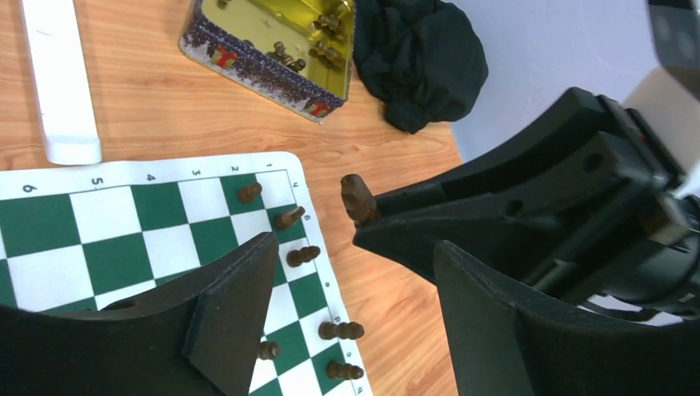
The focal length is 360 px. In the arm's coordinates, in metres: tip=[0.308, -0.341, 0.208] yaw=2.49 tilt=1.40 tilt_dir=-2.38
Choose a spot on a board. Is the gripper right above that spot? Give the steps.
Board: at (112, 224)
Spot straight below the gripper: (196, 304)
Gap right in the picture ≈ -0.072 m
Gap up in the picture ≈ 0.047 m
Picture right, in the arm's axes = (cos(yaw), sin(yaw)) = (cos(2.49), sin(2.49)) = (-0.795, 0.606)
Picture up, in the arm's axes = (-sin(yaw), cos(yaw)) = (-0.606, -0.795)
Move = gap right * picture right + gap up * picture up = -0.072 * (-0.795, 0.606) + 0.047 * (-0.606, -0.795) = (0.029, -0.081) m
Target = tip + move = (0.308, -0.341) + (0.029, -0.081) = (0.337, -0.422) m
Distance to move = sqrt(0.029^2 + (-0.081)^2) = 0.086 m
Lined up (within 0.02 m)? 0.086 >= 0.02, so no
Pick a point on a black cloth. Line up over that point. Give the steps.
Black cloth: at (418, 57)
Spot straight below the gripper: (196, 304)
Gap right in the picture ≈ 0.187 m
Gap up in the picture ≈ 0.335 m
Picture right, in the arm's axes = (cos(yaw), sin(yaw)) = (cos(2.49), sin(2.49)) = (-0.795, 0.606)
Picture up, in the arm's axes = (-sin(yaw), cos(yaw)) = (-0.606, -0.795)
Move = gap right * picture right + gap up * picture up = 0.187 * (-0.795, 0.606) + 0.335 * (-0.606, -0.795) = (-0.352, -0.153) m
Target = tip + move = (0.308, -0.341) + (-0.352, -0.153) = (-0.044, -0.494) m
Distance to move = sqrt((-0.352)^2 + (-0.153)^2) = 0.384 m
Lined up already (within 0.02 m)? 0.384 >= 0.02, so no
